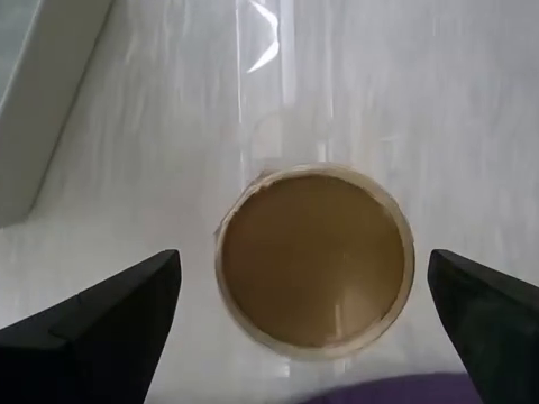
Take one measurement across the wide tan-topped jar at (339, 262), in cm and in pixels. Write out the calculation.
Actual size ≈ 5.8 cm
Opposite edges: (215, 262), (413, 262)
Apparent size = 413 − 215 = 198 px
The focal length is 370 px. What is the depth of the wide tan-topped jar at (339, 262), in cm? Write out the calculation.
Depth = focal length × actual size ÷ apparent size = 370 × 5.8 ÷ 198 = 10.8 cm
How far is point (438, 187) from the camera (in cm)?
22.7
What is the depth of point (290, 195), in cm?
10.4
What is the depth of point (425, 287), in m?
0.232
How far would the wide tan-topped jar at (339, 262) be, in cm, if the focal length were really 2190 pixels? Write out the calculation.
Depth = focal length × actual size ÷ apparent size = 2190 × 5.8 ÷ 198 = 64.2 cm
